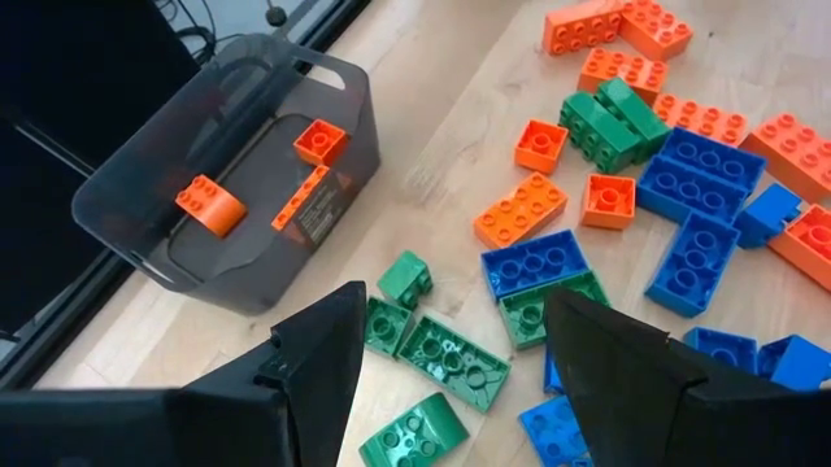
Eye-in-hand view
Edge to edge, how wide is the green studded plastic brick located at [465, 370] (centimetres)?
about 3.3 centimetres
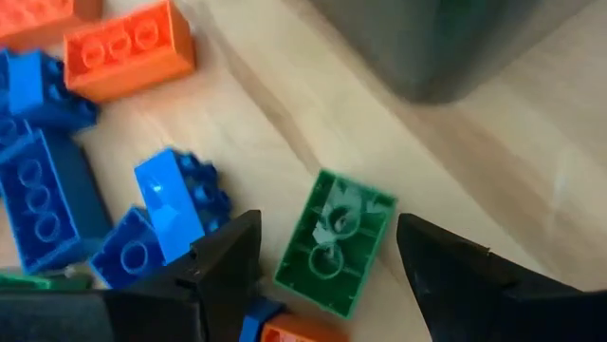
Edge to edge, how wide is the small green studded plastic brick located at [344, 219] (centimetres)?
about 3.3 centimetres
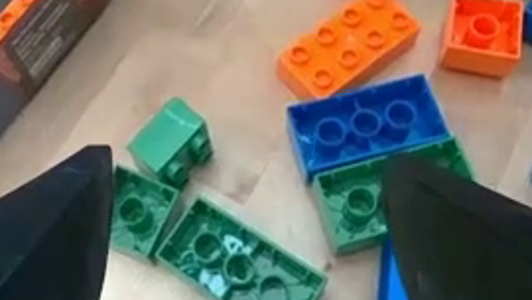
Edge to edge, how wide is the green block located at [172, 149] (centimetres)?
about 3.3 centimetres
